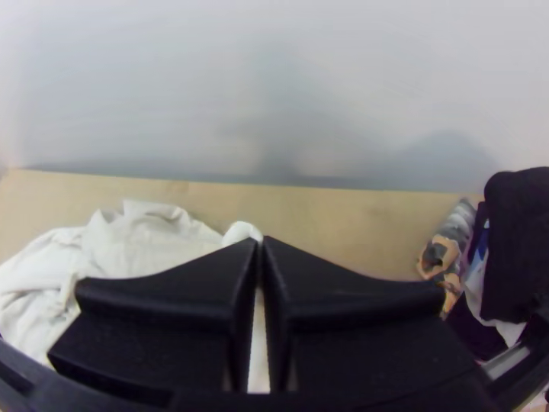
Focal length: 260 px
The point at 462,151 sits 37.0 cm from the camera.
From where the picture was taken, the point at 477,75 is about 25.7 cm away.
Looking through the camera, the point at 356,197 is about 37.3 cm away.
